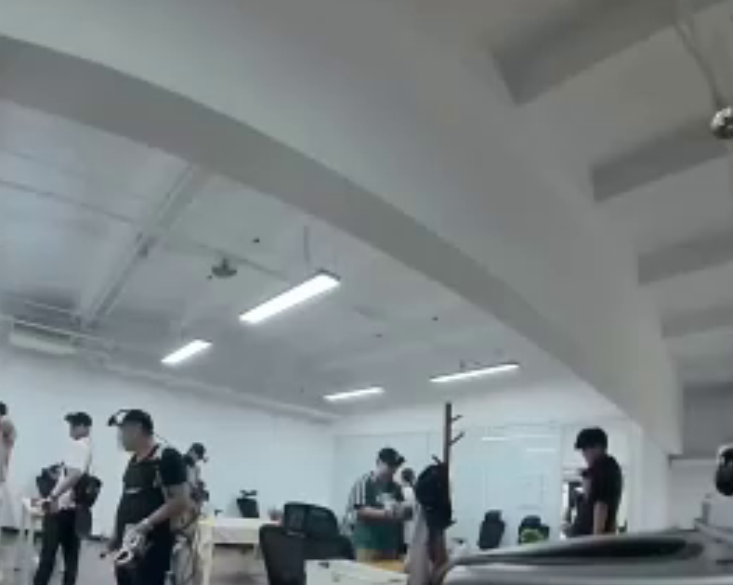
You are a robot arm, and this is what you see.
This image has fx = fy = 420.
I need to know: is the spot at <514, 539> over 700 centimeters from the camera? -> no
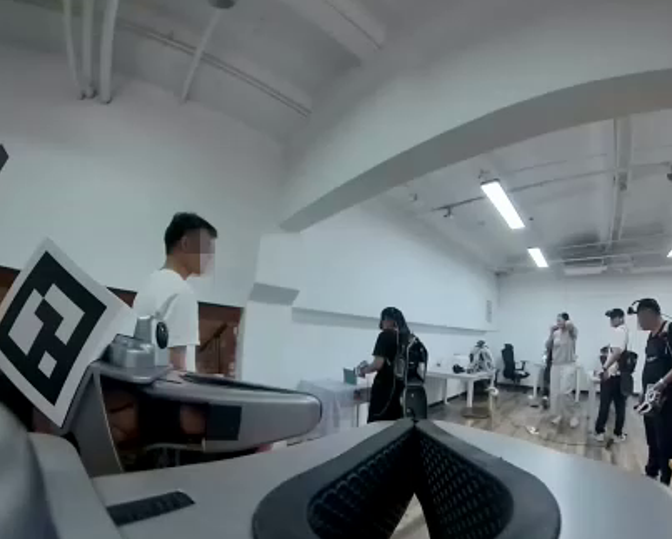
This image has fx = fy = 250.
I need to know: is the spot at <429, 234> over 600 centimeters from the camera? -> no
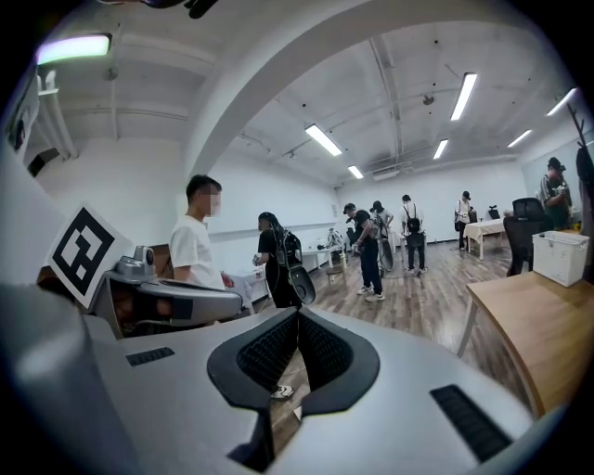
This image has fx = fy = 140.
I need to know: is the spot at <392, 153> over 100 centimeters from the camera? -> yes
